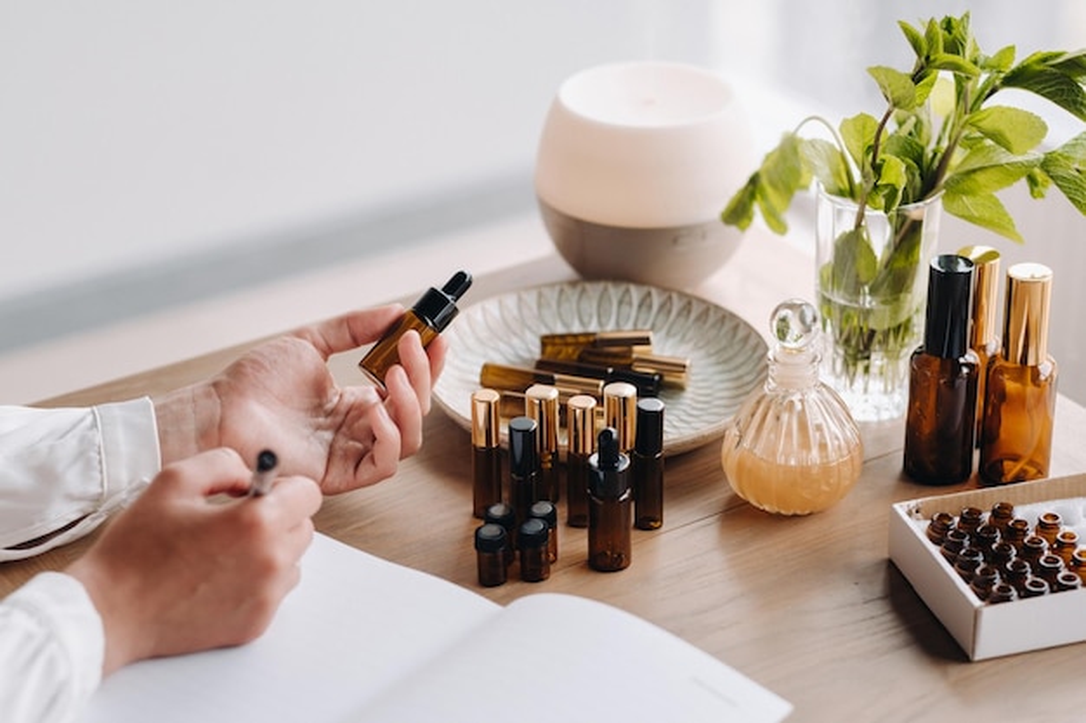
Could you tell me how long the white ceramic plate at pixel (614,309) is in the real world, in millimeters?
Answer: approx. 210 mm
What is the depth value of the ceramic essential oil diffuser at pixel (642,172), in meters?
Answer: approx. 1.400 m
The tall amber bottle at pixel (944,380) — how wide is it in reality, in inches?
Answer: approx. 1.5 in
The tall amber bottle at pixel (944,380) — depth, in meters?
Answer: approx. 1.204 m
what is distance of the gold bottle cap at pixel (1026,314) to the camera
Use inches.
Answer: approx. 46.3 in
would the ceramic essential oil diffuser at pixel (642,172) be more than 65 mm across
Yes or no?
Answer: yes
